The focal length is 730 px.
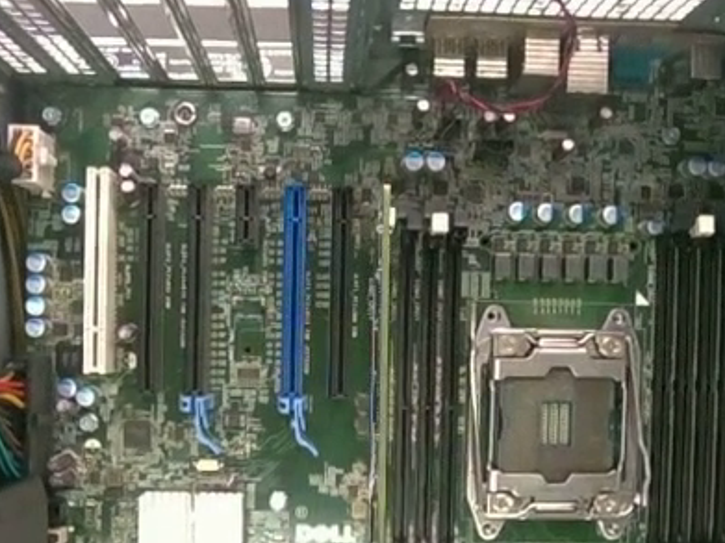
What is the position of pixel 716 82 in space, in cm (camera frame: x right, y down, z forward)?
(15.9, -8.4, 33.7)

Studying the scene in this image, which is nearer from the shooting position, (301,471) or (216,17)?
(216,17)

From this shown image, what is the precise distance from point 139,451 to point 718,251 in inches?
10.58

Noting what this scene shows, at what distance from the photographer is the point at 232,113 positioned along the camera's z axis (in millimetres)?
324

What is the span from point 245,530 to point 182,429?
52 mm

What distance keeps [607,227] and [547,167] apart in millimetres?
37

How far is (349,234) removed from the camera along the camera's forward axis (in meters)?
0.320

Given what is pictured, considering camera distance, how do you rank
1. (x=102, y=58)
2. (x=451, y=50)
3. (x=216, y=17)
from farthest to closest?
1. (x=451, y=50)
2. (x=102, y=58)
3. (x=216, y=17)

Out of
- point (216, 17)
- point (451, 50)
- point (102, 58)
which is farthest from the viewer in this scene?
point (451, 50)

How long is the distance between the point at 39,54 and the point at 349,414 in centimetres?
19.1

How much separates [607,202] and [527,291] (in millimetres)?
53

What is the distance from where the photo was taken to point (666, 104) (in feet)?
1.100

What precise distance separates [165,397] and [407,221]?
12.9 cm

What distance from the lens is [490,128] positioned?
0.328 metres

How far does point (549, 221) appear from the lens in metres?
0.325

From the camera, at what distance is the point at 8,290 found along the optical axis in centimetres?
30.8

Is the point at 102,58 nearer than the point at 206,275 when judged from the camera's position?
Yes

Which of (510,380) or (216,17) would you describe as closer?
(216,17)

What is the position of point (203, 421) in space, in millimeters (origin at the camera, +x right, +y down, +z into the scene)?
(-67, 63, 300)

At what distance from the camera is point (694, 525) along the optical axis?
0.317m

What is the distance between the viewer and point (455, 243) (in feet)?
1.050

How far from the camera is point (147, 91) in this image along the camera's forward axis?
12.69 inches

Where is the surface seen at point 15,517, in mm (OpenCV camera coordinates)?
(-126, 90, 255)
